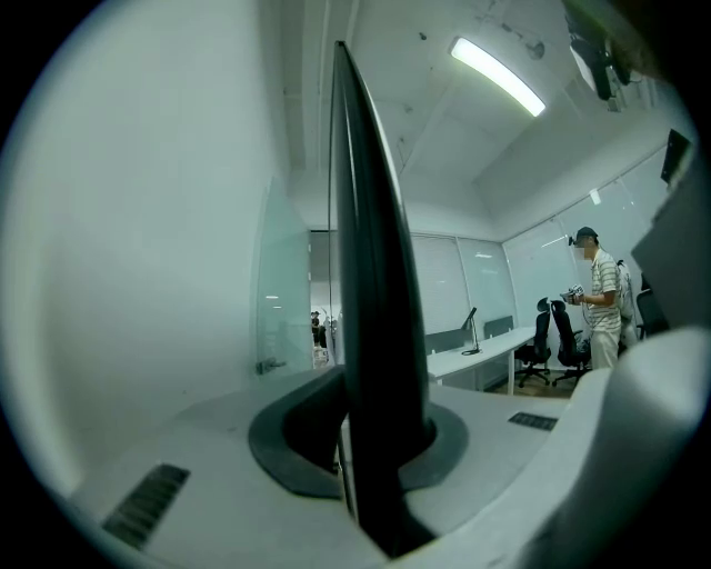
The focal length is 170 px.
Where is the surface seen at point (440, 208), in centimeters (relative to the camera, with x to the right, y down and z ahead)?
(129.6, -113.3, 223.7)

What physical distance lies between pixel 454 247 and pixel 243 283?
8.123 ft

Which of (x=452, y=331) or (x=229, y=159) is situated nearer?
(x=229, y=159)

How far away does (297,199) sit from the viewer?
1.85m

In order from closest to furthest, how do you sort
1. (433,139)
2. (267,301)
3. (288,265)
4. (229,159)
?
(229,159) → (267,301) → (288,265) → (433,139)

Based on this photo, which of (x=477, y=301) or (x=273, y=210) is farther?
(x=477, y=301)

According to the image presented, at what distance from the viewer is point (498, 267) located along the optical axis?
223.8 centimetres

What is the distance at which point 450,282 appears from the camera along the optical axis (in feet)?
6.60

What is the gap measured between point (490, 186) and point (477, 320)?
2.45 metres

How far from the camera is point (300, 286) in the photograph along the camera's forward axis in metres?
1.52

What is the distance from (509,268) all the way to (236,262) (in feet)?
11.79

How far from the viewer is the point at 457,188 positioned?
2.43 m

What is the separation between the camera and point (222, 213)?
0.58 meters

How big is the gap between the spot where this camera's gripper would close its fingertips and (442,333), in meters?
2.07

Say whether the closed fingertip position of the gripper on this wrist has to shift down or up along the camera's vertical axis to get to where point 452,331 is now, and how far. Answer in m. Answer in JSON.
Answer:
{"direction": "down", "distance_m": 0.534}

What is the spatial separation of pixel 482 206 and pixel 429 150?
1.46 meters

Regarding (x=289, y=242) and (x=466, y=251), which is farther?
(x=466, y=251)

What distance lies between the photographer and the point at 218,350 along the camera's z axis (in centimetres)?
52.2

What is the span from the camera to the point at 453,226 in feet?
7.23

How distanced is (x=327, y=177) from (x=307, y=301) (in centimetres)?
165.0

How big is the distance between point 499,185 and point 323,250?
3204mm

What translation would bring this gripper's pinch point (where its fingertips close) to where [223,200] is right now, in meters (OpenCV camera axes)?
(-0.576, -0.416, 0.469)

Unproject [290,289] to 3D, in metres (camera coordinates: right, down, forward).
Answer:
(-0.507, 0.047, 1.286)

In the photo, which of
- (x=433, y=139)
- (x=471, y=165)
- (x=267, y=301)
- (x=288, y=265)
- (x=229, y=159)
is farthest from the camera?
(x=471, y=165)

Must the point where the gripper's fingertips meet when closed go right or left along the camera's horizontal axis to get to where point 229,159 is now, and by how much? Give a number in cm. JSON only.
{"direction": "left", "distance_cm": 58.1}

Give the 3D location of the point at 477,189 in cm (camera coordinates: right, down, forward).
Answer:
(236.9, -181.9, 255.8)

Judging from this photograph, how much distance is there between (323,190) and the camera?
1.96 m
